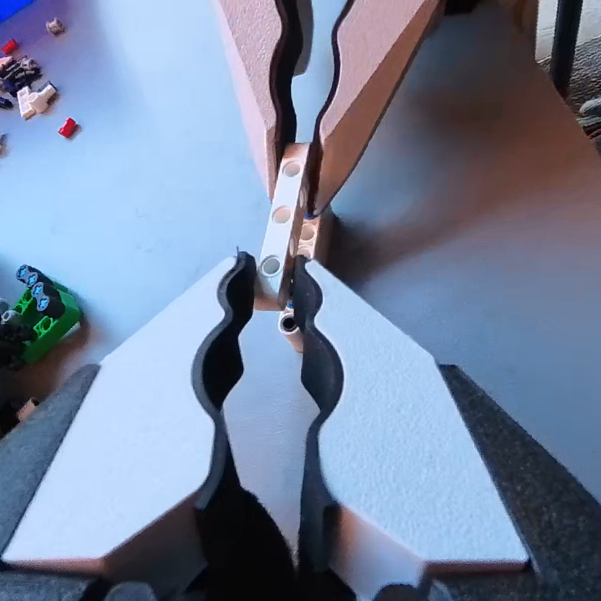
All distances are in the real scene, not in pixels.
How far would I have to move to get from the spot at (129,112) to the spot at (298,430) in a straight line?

Approx. 18.9 cm

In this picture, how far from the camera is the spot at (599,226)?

Approx. 15.7 cm

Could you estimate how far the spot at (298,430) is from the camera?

Approx. 15.9 cm

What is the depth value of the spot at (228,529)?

Approx. 14.8 cm

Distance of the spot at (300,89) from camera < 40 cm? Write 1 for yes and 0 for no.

1

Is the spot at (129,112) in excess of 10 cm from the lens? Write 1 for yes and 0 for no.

1

